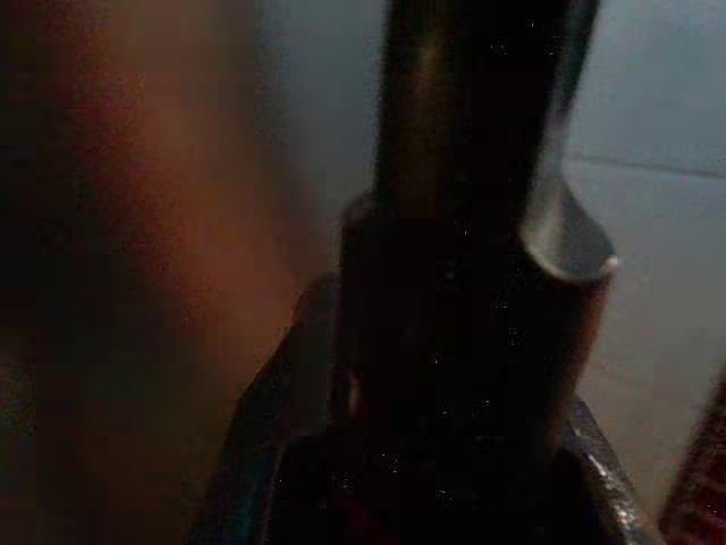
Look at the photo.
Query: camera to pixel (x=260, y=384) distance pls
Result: 68 mm
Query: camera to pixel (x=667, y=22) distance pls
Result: 360 mm
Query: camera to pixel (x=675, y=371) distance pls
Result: 469 mm
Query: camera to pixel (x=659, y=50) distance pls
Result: 370 mm
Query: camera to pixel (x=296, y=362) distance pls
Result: 68 mm
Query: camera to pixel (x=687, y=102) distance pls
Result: 372 mm
